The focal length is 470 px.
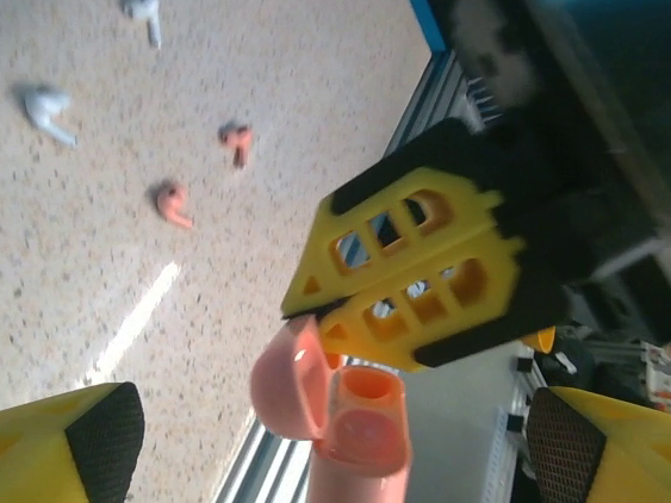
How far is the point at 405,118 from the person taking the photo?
1.836ft

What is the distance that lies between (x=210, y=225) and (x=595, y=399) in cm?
28.4

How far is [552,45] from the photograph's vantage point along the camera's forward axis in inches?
3.56

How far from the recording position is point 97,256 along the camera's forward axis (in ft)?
0.863

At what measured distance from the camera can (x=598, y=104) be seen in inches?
3.54

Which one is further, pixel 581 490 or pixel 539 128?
pixel 539 128

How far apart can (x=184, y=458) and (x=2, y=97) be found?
0.776 feet

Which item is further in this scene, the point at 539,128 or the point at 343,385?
the point at 343,385

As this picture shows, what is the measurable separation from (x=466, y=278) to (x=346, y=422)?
46 mm

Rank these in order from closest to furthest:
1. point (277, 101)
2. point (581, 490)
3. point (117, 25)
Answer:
point (581, 490) → point (117, 25) → point (277, 101)

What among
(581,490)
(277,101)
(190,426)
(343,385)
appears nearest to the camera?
(581,490)

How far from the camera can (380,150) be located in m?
0.510

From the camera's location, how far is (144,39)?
0.952 feet

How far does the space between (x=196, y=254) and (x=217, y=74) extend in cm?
13.4

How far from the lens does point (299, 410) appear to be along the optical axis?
9.3cm

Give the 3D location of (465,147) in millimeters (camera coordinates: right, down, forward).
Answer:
(28, -23, 100)

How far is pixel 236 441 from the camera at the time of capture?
0.338 metres

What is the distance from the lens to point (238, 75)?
0.352 m

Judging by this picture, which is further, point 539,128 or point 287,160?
point 287,160

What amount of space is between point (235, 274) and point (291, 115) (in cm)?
15.0

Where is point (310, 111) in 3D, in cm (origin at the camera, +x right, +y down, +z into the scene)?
(-2.3, -12.7, 41.7)

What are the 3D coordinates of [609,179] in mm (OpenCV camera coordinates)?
(55, -15, 93)

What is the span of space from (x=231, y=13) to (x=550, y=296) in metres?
0.337
